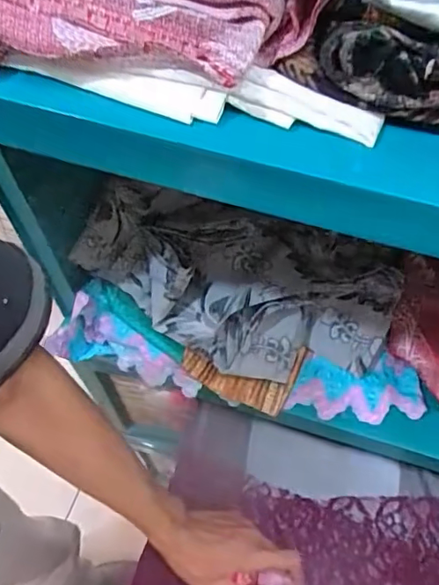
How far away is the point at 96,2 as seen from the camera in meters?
0.300

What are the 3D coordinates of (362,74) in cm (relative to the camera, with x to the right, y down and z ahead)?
(7.9, -12.0, 28.3)

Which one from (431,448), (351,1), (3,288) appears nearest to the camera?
(351,1)

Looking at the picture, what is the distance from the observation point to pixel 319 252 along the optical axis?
0.648 m

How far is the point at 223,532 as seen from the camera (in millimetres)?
565

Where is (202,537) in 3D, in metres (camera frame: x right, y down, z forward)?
(-0.017, 0.255, 0.555)

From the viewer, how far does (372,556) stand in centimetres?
63.0

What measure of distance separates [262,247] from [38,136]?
13.81 inches

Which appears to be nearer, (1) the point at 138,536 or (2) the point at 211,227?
(2) the point at 211,227

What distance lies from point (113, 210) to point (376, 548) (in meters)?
0.522

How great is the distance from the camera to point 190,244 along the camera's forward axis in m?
0.674

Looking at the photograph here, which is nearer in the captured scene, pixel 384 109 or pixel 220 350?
pixel 384 109

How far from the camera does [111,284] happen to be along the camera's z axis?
67.7 centimetres

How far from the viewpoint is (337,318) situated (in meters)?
0.655

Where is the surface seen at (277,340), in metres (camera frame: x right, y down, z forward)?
(0.068, 0.055, 0.611)

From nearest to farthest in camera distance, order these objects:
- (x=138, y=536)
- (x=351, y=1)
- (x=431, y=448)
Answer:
(x=351, y=1) < (x=431, y=448) < (x=138, y=536)

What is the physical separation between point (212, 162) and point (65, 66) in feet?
0.350

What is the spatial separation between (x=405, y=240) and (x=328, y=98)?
9.5 cm

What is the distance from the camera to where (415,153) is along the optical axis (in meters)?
0.304

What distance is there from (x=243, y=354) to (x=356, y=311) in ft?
0.549

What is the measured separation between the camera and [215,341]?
621mm

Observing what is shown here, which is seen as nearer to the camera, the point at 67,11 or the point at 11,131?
the point at 67,11

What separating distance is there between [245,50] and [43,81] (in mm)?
129
